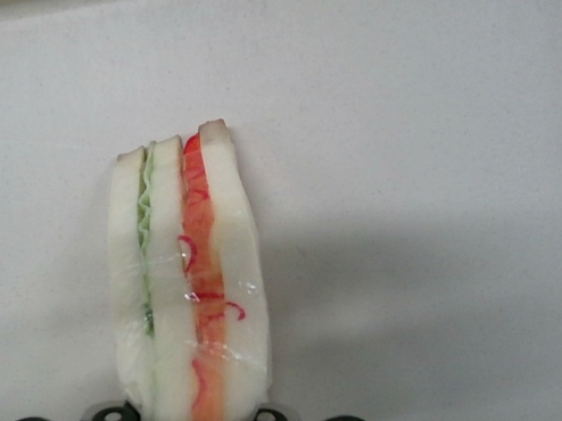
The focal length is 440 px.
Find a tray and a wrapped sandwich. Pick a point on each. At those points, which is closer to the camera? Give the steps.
Tray: at (410, 190), depth ≈ 19.3 cm
Wrapped sandwich: at (188, 305), depth ≈ 12.9 cm
Comparison: 12.9 < 19.3
Answer: wrapped sandwich
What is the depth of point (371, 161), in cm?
19.0
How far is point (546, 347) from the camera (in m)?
0.204
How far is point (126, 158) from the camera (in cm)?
17.0
